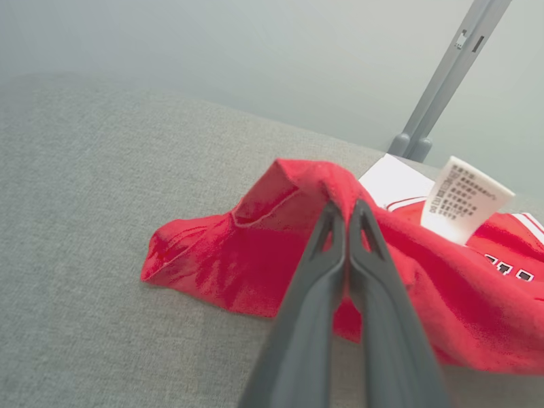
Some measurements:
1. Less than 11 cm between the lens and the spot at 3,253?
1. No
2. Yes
1
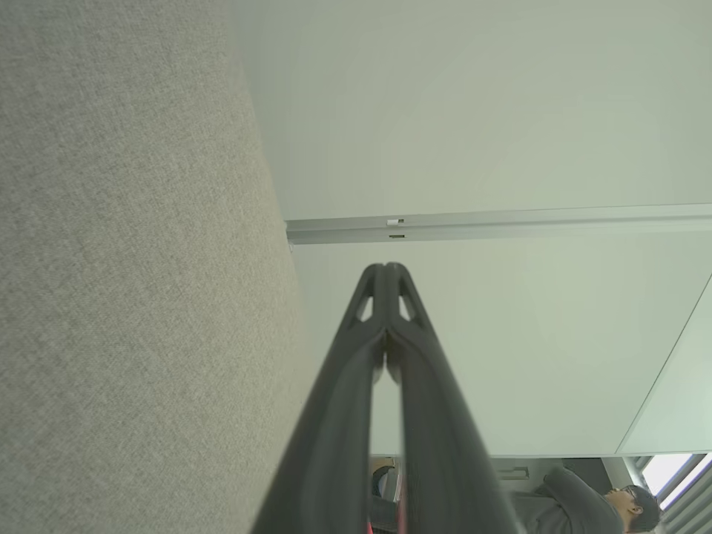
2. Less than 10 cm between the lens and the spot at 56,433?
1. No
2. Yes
1
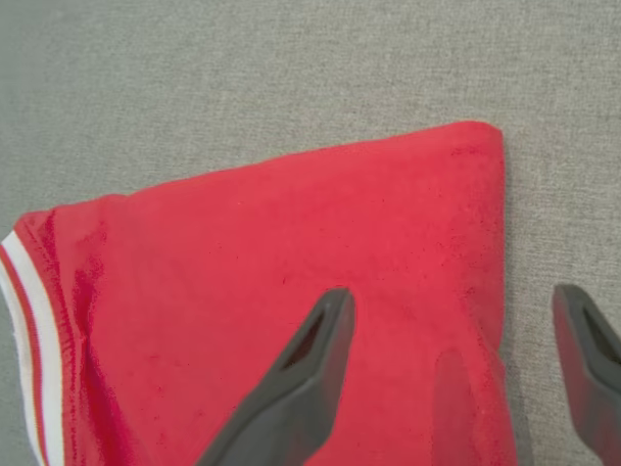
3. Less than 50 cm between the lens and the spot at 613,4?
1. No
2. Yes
2
